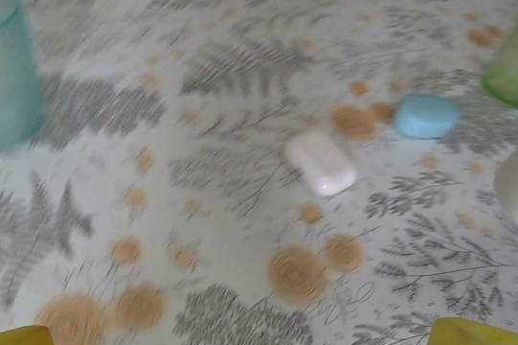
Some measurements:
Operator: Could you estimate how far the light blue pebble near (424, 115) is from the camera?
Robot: 338 millimeters
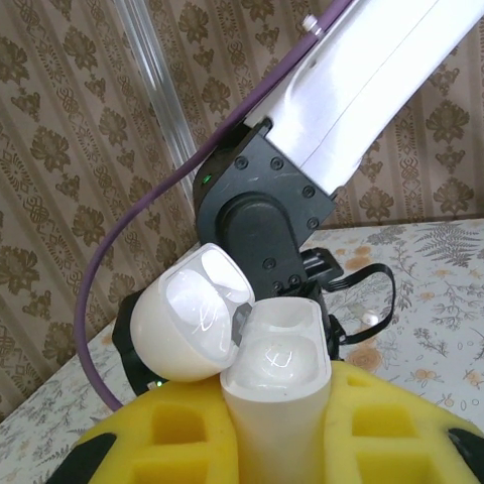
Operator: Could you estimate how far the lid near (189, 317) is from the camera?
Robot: 68 millimeters
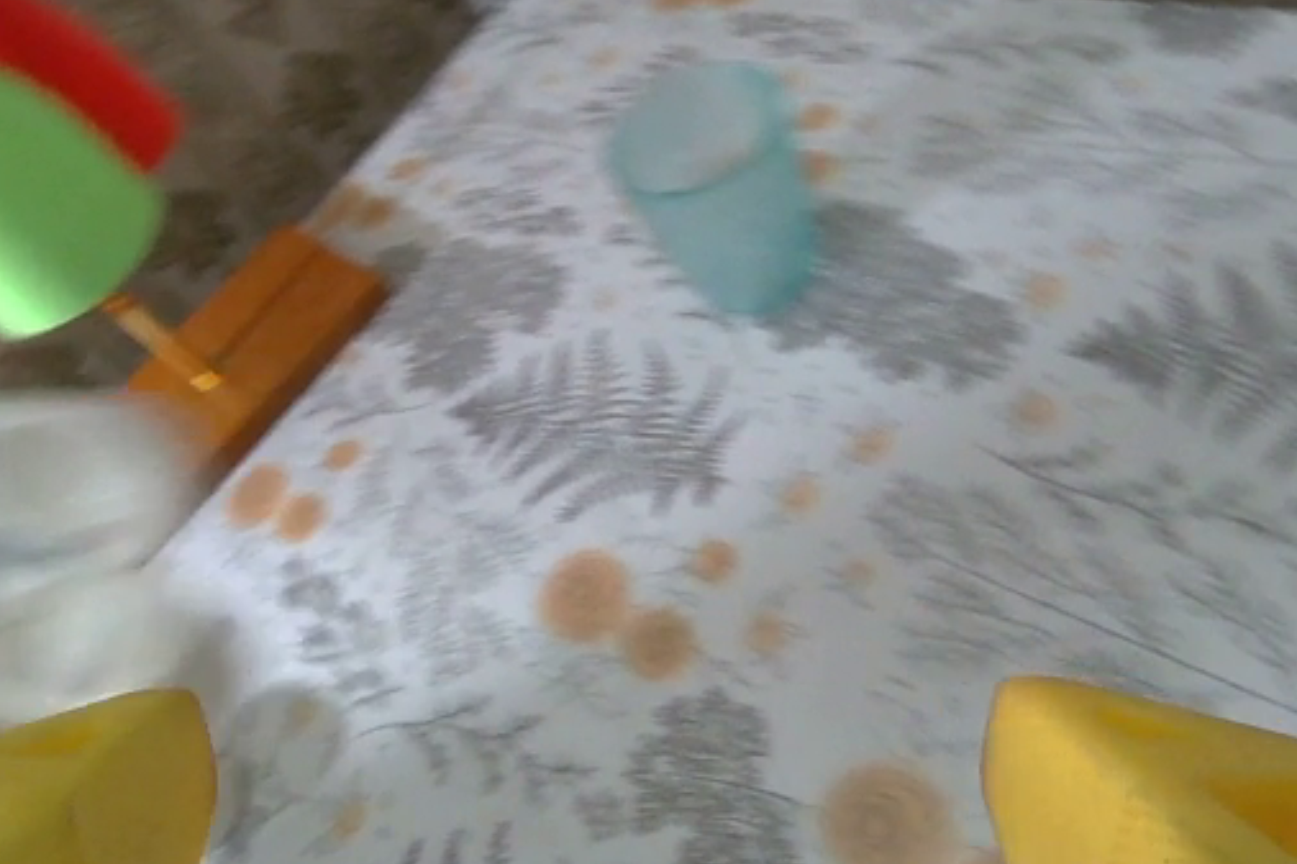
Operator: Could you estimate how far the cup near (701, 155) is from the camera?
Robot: 447 millimeters
